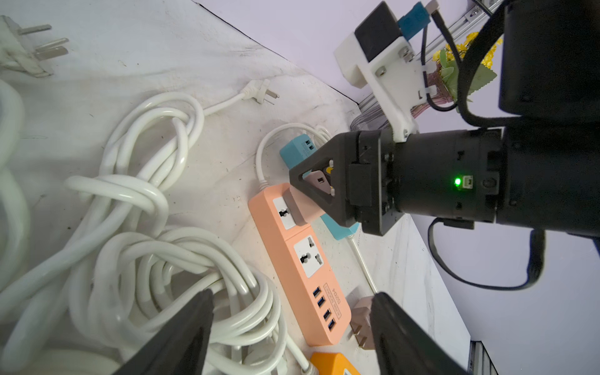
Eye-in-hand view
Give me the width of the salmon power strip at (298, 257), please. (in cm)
5.6cm.
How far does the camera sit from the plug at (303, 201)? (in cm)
22.2cm.
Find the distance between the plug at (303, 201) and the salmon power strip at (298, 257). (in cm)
5.4cm.
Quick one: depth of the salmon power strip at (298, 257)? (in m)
0.218m.
